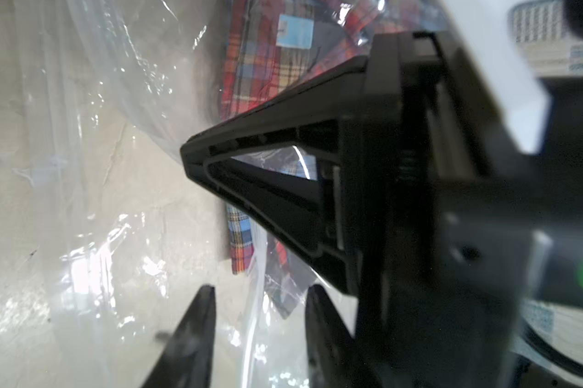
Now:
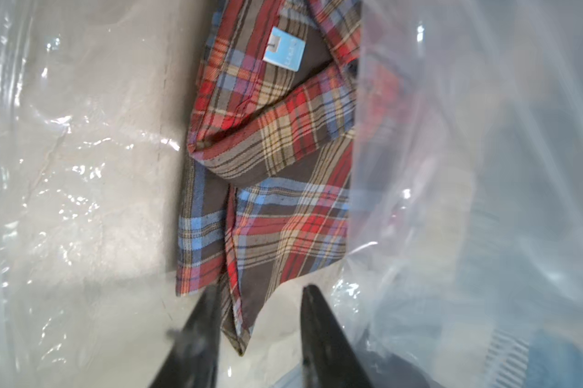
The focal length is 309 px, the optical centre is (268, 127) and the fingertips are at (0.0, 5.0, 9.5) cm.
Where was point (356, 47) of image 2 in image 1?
[365, 15]
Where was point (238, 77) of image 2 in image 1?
[255, 65]
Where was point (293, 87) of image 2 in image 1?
[310, 65]
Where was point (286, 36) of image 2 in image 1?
[293, 19]
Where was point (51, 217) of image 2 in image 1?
[122, 208]
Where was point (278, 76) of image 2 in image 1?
[293, 57]
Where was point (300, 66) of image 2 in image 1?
[312, 44]
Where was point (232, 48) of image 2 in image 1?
[245, 40]
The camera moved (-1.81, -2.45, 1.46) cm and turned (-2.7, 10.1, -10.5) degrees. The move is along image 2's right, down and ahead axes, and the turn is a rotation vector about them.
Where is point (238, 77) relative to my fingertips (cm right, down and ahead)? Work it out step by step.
Same point in image 1: (255, 65)
Lens distortion: small
Without the rotation = (255, 65) rotated by (2.7, -10.1, 10.5) degrees = (213, 42)
Shift in y = 42 - 77 = -35 px
Pixels from centre = 42 - 127 = -85 px
Depth = (focal length * move down - pixels from centre * move ahead) / shift = (309 * (-2.45) - (-85) * 1.46) / (-35) = (-757.05 - (-124.1)) / (-35) = -632.95 / (-35) = 18.1 cm
Right of the camera: about -1.8 cm
Down from the camera: about -2.7 cm
Offset = (right, down, depth) - fingertips = (-1.8, -2.7, 18.1) - (0.0, 5.0, 9.5) = (-1.8, -7.7, 8.6) cm
Between the fingers? no
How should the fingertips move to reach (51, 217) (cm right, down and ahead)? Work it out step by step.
Same point in image 1: (122, 208)
Lens distortion: small
Without the rotation = (122, 208) rotated by (2.7, -10.1, 10.5) degrees = (38, 165)
Shift in y = 165 - 217 = -52 px
Pixels from centre = 165 - 127 = 38 px
Depth = (focal length * move down - pixels from centre * move ahead) / shift = (309 * (-2.45) - 38 * 1.46) / (-52) = (-757.05 - 55.48) / (-52) = -812.53 / (-52) = 15.6 cm
Right of the camera: about -11.0 cm
Down from the camera: about 4.3 cm
Offset = (right, down, depth) - fingertips = (-11.0, 4.3, 15.6) - (0.0, 5.0, 9.5) = (-11.0, -0.7, 6.1) cm
Between the fingers? no
